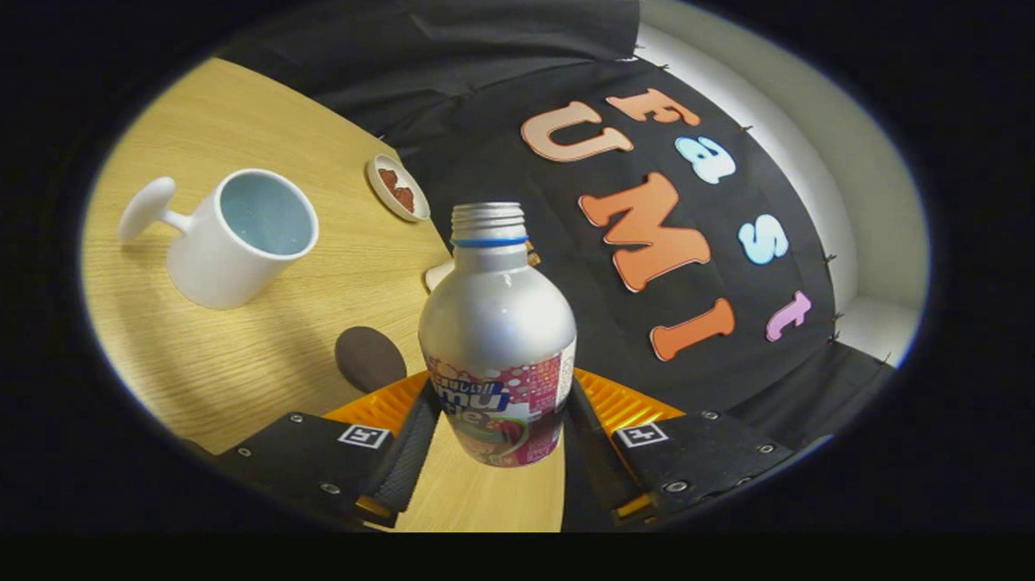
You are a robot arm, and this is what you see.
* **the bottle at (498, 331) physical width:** 6.2 centimetres
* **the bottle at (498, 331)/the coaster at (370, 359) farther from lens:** the coaster
